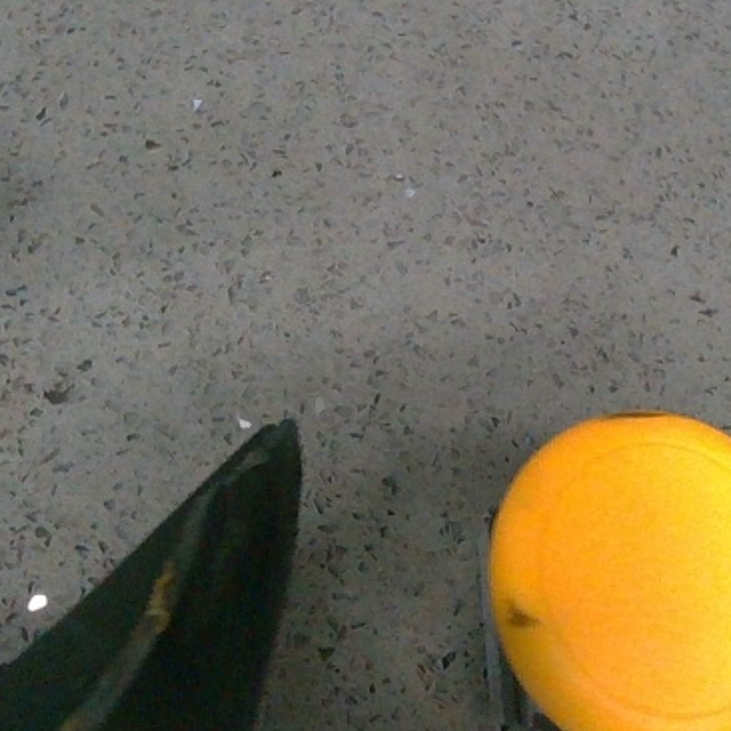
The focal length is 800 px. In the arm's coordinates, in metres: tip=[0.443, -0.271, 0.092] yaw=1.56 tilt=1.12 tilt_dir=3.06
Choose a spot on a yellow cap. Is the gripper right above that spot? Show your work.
Yellow cap: pixel (660, 590)
Where the gripper would land: (441, 564)
Offset right in the image ≈ 0.008 m
Offset up in the image ≈ -0.022 m
Image right, in the arm's axes = (cos(yaw), sin(yaw)) = (cos(1.56), sin(1.56)) = (0.011, 1.000)
Image up, in the arm's axes = (-sin(yaw), cos(yaw)) = (-1.000, 0.011)
Move = offset right × image right + offset up × image up = 0.008 × (0.011, 1.000) + (-0.022) × (-1.000, 0.011) = (0.022, 0.008) m
Goal = tip + move = (0.443, -0.271) + (0.022, 0.008) = (0.465, -0.263) m
Length of the move = √(0.022² + 0.008²) = 0.023 m
Lined up (within 0.02 m)? 0.023 ≥ 0.02, so no
